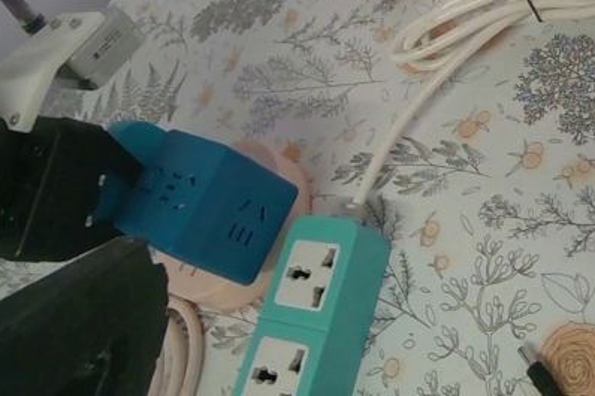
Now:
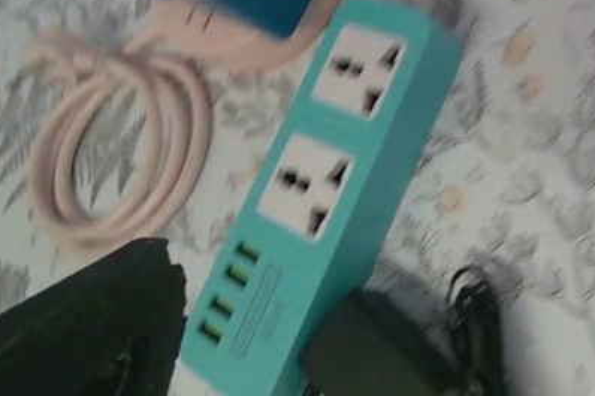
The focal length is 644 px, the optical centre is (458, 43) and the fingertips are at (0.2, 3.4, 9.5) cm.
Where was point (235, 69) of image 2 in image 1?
[220, 306]
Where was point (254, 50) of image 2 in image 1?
[232, 290]
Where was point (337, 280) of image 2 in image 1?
out of view
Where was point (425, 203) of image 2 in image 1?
[374, 377]
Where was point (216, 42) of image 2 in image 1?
[202, 285]
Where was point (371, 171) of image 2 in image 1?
[322, 353]
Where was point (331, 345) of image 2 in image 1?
out of view
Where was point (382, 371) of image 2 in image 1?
out of view
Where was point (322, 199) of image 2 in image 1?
[286, 385]
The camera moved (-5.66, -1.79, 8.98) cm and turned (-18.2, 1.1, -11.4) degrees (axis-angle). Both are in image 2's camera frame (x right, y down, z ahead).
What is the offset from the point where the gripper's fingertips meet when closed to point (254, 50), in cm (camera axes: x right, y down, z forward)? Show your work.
Same point in image 1: (232, 290)
Lens distortion: small
With the camera's turn undone = (232, 290) rotated by (18.2, -1.1, 11.4) degrees = (208, 29)
Parallax in x = 208 - 254 = -46 px
Pixels from centre = 208 - 458 = -250 px
Depth = (focal length * move right - pixels from centre * move ahead) / parallax = (644 * (-5.66) - (-250) * 8.98) / (-46) = (-3645.04 - (-2245)) / (-46) = -1400.04 / (-46) = 30.4 cm
Right of the camera = (x - centre x) * depth / focal length = (254 - 458) * 30.4 / 644 = -9.6 cm
Down from the camera = (y - centre y) * depth / focal length = (50 - 43) * 30.4 / 644 = 0.3 cm
Offset = (right, down, depth) - fingertips = (-9.6, 0.3, 30.4) - (0.2, 3.4, 9.5) = (-9.8, -3.1, 20.9) cm
Between the fingers? no
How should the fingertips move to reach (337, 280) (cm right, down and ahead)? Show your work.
Same point in image 1: out of view, so can't triangulate
Depth by eye: about 23.9 cm
Right of the camera = (x - centre x) * depth / focal length = (337 - 458) * 23.9 / 644 = -4.5 cm
Down from the camera = (y - centre y) * depth / focal length = (280 - 43) * 23.9 / 644 = 8.8 cm
Offset = (right, down, depth) - fingertips = (-4.5, 8.8, 23.9) - (0.2, 3.4, 9.5) = (-4.7, 5.4, 14.4) cm
Between the fingers? no
